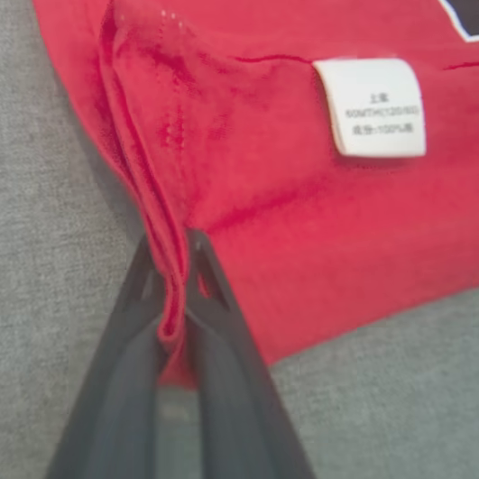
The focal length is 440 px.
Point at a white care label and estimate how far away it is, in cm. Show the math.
Position in the image: (370, 85)
Opposite edges: (330, 110), (422, 105)
Size in the image = sqrt((422 - 330)^2 + (110 - 105)^2) = 92 px
Actual size: about 2.5 cm
Depth = focal length * actual size / size in the image = 440 * 2.5 / 92 = 12.0 cm
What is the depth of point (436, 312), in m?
0.119
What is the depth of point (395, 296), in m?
0.116
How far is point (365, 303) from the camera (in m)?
0.114
